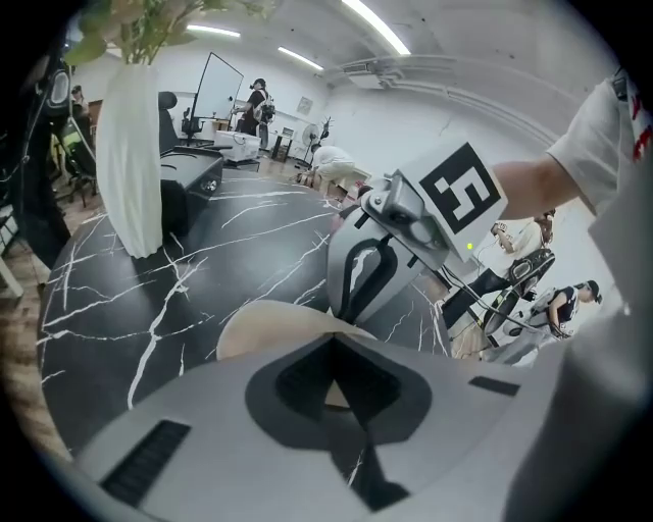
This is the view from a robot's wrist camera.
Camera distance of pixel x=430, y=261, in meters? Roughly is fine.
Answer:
0.14 meters
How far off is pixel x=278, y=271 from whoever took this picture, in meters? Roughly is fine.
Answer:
0.22 meters
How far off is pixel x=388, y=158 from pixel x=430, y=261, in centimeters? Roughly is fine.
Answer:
366 centimeters
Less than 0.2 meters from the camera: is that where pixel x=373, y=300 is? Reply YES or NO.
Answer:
YES
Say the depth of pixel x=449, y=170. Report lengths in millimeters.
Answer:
84 millimeters
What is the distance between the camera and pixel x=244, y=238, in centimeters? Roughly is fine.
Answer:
23 centimeters
